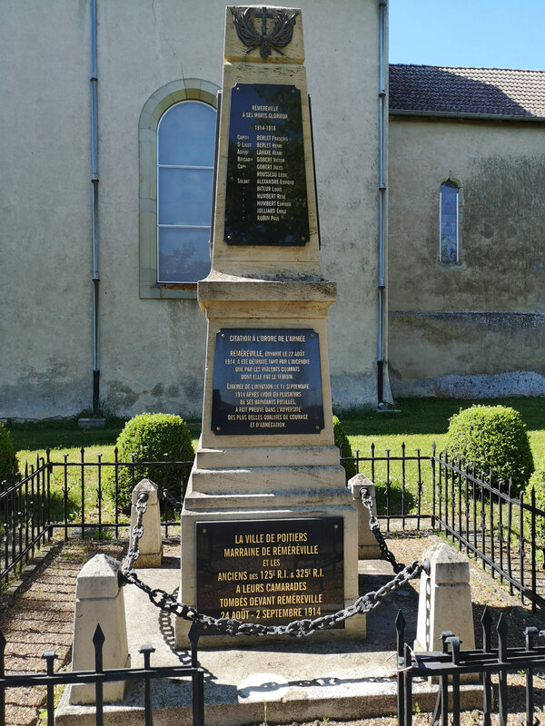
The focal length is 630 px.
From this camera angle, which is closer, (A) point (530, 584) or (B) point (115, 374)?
(A) point (530, 584)

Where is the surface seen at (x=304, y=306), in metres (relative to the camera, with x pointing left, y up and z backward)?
(-0.22, 0.38, -4.26)

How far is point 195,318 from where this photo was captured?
1296cm

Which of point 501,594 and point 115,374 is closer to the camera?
point 501,594

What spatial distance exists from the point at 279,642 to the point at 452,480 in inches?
108

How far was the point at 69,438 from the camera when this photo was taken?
10922 mm

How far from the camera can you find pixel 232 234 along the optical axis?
14.2 feet

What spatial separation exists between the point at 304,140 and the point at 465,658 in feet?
11.1

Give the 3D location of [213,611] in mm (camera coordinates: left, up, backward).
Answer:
(371, -1547, -3930)

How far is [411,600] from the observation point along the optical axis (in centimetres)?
470

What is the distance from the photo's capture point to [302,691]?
3.38m

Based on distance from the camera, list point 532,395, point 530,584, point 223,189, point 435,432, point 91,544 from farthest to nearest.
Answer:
point 532,395 → point 435,432 → point 91,544 → point 530,584 → point 223,189

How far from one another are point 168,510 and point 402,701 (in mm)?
4977

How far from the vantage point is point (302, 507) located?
4.09m

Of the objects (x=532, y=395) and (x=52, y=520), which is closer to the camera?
(x=52, y=520)

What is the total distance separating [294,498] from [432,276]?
14.1 metres

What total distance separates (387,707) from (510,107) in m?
17.6

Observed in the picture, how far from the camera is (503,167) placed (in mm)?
17453

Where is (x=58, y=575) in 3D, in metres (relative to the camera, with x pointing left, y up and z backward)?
(1.86, -1.85, -5.48)

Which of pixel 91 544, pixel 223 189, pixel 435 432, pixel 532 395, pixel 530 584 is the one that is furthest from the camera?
pixel 532 395

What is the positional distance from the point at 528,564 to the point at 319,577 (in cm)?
267

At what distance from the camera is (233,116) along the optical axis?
433cm

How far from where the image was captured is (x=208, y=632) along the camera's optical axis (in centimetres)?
391
